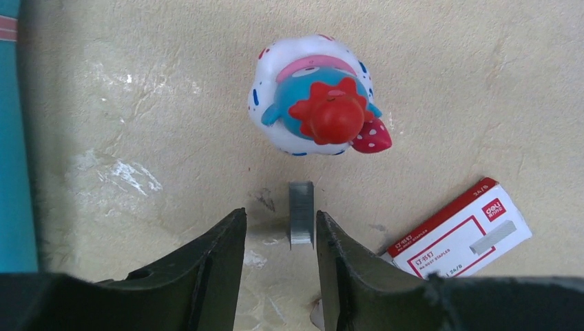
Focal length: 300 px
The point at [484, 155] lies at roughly 160 millimetres from the camera.
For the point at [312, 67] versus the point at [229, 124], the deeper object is the point at [229, 124].
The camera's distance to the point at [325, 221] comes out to 123 millimetres.
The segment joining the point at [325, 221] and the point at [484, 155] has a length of 101 millimetres.
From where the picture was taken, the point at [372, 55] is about 143 millimetres away.
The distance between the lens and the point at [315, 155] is 153 millimetres.
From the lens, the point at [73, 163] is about 146 millimetres away.
